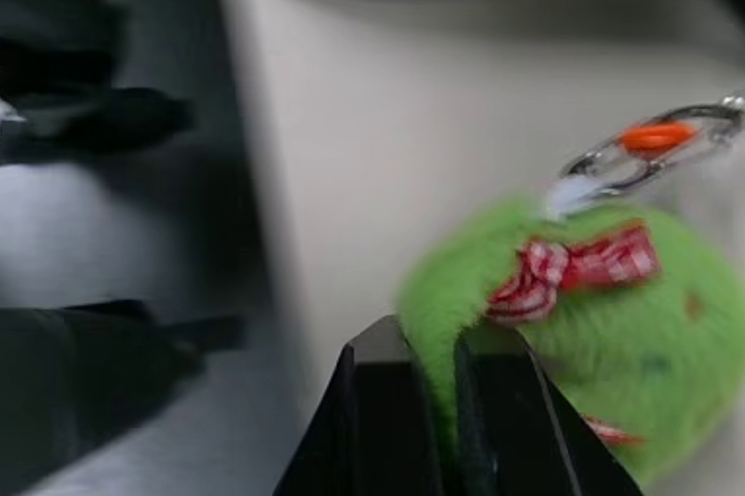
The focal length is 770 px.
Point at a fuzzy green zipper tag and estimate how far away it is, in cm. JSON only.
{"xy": [592, 323], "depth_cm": 9.5}
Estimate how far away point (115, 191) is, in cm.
81.1
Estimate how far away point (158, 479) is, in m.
0.778
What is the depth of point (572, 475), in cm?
6.8
